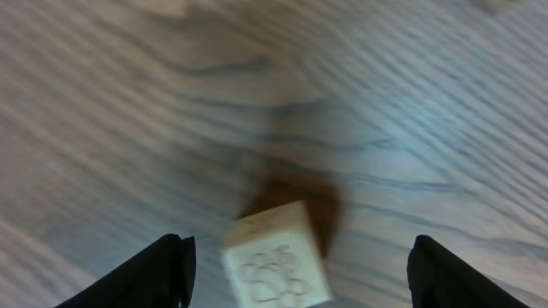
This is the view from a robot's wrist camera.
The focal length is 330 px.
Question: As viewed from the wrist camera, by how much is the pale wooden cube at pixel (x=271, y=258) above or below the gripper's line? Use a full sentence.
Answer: In the gripper frame, the vertical correction needed to align with the pale wooden cube at pixel (x=271, y=258) is 0.5 inches down.

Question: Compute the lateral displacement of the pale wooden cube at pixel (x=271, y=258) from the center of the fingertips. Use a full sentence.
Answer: Measured left/right from the fingertips, the pale wooden cube at pixel (x=271, y=258) sits 0.2 inches left.

